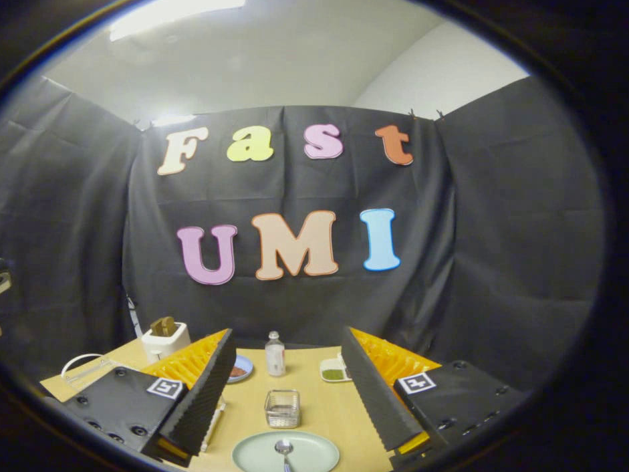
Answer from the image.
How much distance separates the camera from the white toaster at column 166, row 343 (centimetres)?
47.4

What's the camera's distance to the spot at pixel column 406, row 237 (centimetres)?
94.4

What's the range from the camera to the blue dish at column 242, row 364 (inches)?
24.4

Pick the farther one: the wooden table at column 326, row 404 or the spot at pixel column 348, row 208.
spot at pixel column 348, row 208

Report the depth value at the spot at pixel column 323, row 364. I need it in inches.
25.9

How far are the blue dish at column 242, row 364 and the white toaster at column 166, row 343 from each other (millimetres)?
287

